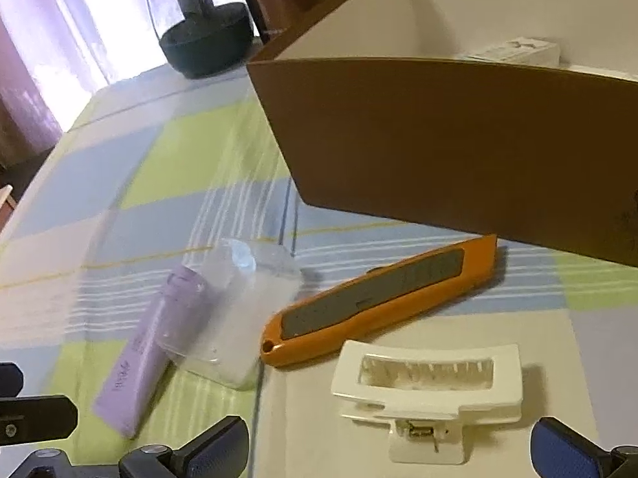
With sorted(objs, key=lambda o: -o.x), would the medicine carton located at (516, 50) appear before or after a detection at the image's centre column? before
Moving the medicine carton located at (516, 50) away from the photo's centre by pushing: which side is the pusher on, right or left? left
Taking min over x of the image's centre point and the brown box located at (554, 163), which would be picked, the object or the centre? the centre
